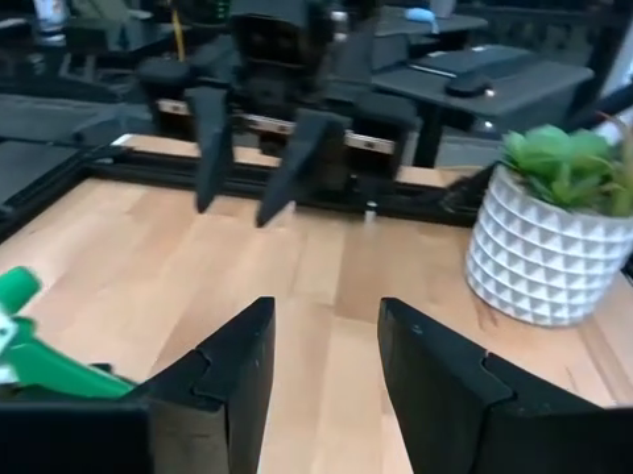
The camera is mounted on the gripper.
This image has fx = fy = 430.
Note to self: check how much farther the surface at <611, 57> is from the camera than the surface at <375, 95>. No need to be exact.

2.73 meters

Work out whether the surface at <393, 453> or the surface at <209, 195> is the more distant one.

the surface at <393, 453>

closer to camera: the surface at <249, 299> or the surface at <205, 98>?

the surface at <205, 98>

The surface at <355, 290> — depth? No need to be exact.

0.45 meters

